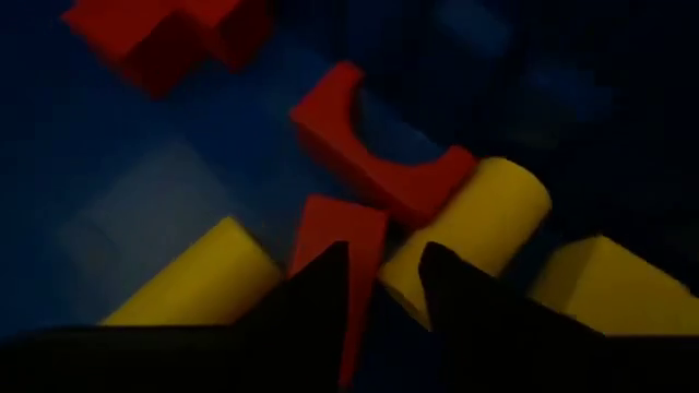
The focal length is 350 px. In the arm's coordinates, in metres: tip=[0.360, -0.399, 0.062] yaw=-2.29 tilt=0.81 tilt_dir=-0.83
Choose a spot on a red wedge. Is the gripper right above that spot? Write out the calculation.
Red wedge: at (347, 231)
Going straight down, the gripper lands at: (387, 257)
Offset right in the picture ~ -0.013 m
Offset up in the picture ~ 0.007 m
Picture right, in the arm's axes = (cos(yaw), sin(yaw)) = (cos(-2.29), sin(-2.29)) = (-0.659, -0.752)
Picture up, in the arm's axes = (-sin(yaw), cos(yaw)) = (0.752, -0.659)
Move = offset right * picture right + offset up * picture up = -0.013 * (-0.659, -0.752) + 0.007 * (0.752, -0.659) = (0.014, 0.005) m
New position = tip + move = (0.360, -0.399) + (0.014, 0.005) = (0.374, -0.394) m
Length of the move = sqrt(0.014**2 + 0.005**2) = 0.015 m
Lined up (within 0.02 m)? 0.015 < 0.02, so yes
